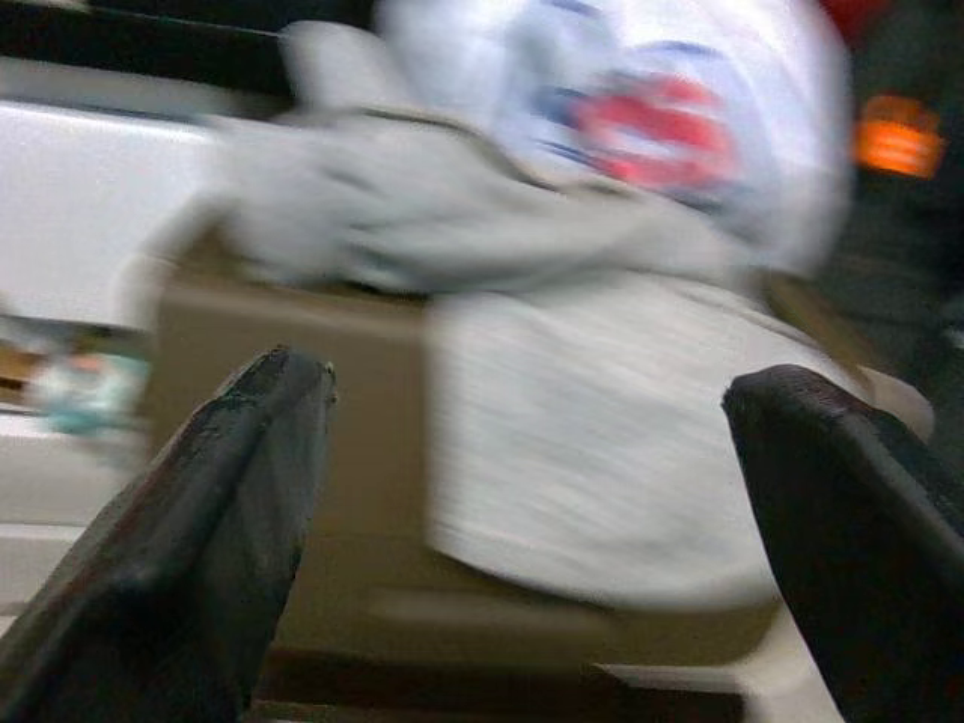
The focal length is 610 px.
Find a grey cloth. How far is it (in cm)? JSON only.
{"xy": [597, 323], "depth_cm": 25.2}
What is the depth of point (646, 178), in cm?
32.2
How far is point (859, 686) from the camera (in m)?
0.071
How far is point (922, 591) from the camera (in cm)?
6.2
